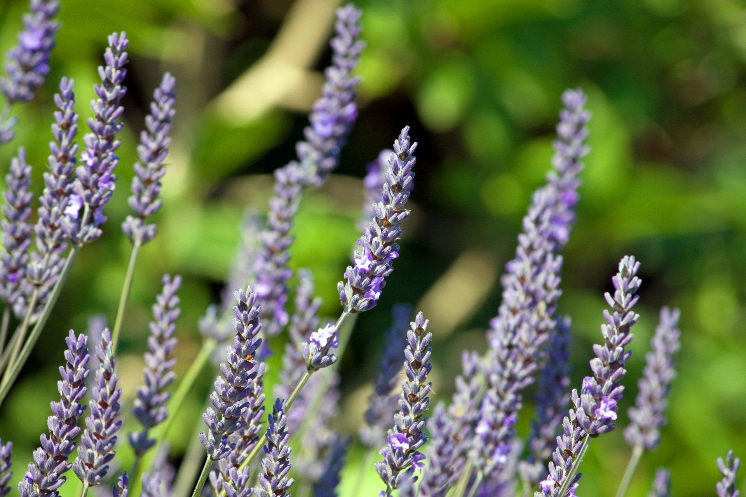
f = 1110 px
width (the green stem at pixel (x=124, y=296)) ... 0.002 metres
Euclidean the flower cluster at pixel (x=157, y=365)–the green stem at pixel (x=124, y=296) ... 0.027 metres
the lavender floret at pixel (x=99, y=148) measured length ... 0.060 metres
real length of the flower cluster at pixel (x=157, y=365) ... 0.056 metres
